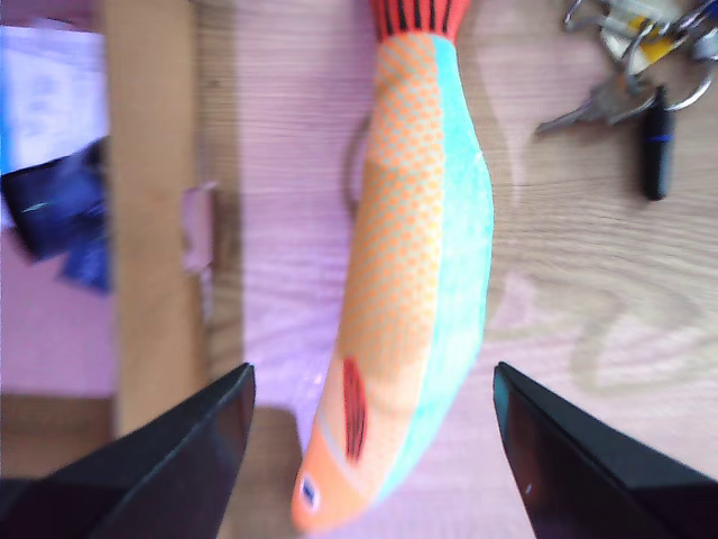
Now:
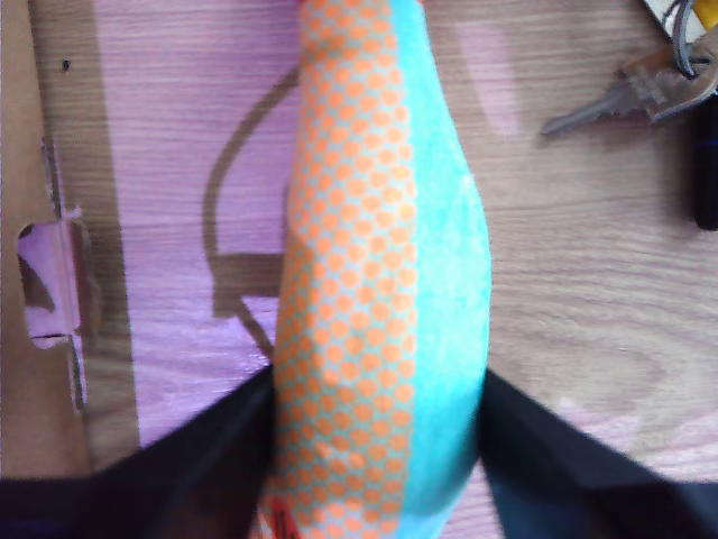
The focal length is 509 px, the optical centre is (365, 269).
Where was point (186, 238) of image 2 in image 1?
[287, 203]
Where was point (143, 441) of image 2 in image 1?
[245, 350]
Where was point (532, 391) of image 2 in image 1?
[526, 317]
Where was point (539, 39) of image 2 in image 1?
[535, 70]
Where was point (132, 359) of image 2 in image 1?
[244, 289]
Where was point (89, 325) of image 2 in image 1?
[216, 262]
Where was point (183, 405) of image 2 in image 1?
[275, 323]
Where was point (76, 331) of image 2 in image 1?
[208, 265]
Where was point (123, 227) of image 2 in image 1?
[246, 195]
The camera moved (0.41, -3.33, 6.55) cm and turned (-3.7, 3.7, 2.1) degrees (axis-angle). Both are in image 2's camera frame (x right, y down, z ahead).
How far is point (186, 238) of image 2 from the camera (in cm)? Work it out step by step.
In image 1: (287, 203)
Lens distortion: small
With the camera's turn undone = (287, 203) rotated by (3.7, -3.7, -2.1) degrees = (249, 172)
Disparity in y = 172 - 238 = -66 px
Pixels from centre = 172 - 269 = -97 px
Depth = (focal length * move down - pixels from centre * move ahead) / disparity = (509 * (-3.33) - (-97) * 6.55) / (-66) = (-1694.97 - (-635.35)) / (-66) = -1059.62 / (-66) = 16.1 cm
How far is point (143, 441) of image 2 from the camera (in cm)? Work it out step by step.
In image 1: (245, 350)
Lens distortion: small
With the camera's turn undone = (245, 350) rotated by (3.7, -3.7, -2.1) degrees = (213, 323)
Disparity in y = 323 - 441 = -118 px
Pixels from centre = 323 - 269 = 54 px
Depth = (focal length * move down - pixels from centre * move ahead) / disparity = (509 * (-3.33) - 54 * 6.55) / (-118) = (-1694.97 - 353.7) / (-118) = -2048.67 / (-118) = 17.4 cm
